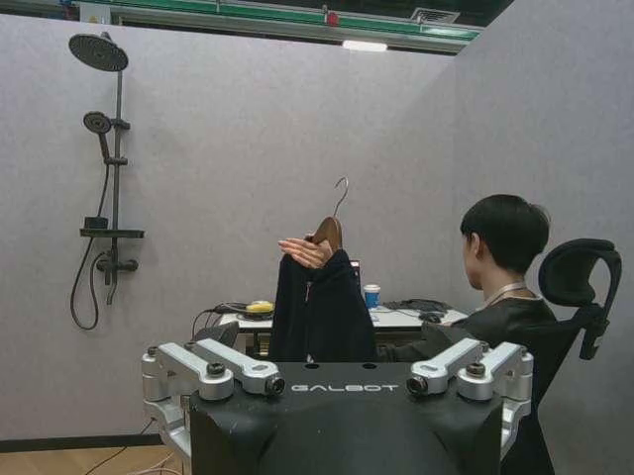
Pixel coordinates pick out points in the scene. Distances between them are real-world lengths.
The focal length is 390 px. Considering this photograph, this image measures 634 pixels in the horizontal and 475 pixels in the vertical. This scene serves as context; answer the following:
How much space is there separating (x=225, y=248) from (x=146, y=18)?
2658 millimetres

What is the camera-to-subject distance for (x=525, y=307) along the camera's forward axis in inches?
34.81

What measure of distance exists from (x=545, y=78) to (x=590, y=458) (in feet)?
4.465

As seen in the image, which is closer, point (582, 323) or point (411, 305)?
point (582, 323)

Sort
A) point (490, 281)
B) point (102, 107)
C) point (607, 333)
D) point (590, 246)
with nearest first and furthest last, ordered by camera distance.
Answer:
point (590, 246) < point (490, 281) < point (607, 333) < point (102, 107)

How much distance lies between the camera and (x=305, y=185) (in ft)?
6.896

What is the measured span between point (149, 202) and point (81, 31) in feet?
3.021

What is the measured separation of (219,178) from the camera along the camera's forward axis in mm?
2045

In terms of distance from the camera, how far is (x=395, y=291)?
85.35 inches

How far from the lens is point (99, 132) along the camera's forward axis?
1807 millimetres

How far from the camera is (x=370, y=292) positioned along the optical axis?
1.954 m

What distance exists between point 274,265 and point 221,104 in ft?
2.951

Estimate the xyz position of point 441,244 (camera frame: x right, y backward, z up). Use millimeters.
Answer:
(727, -2196, -28)

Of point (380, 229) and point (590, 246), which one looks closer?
point (590, 246)

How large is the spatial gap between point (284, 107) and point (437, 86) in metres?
0.875

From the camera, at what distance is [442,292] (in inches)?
86.58

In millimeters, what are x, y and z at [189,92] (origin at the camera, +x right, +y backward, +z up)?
(-644, -2021, 773)

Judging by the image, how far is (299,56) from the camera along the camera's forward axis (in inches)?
82.28

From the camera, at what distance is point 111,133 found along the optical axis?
196.9 centimetres

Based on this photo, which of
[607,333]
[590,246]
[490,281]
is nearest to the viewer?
[590,246]

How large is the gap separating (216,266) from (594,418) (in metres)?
1.689

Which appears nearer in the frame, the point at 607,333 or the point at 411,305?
the point at 607,333

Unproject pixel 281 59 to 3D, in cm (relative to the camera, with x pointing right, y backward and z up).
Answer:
(-16.7, -207.9, 97.1)
